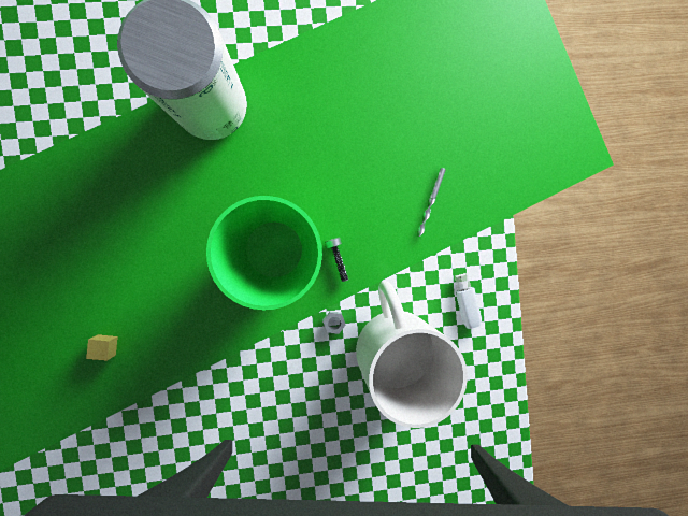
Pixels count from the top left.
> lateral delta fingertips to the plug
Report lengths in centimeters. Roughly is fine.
right: 11
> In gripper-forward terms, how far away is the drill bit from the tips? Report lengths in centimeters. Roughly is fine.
24
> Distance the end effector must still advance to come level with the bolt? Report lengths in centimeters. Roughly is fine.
23
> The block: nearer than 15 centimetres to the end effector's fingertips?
nope
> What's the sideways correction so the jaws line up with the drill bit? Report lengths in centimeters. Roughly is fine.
right: 8
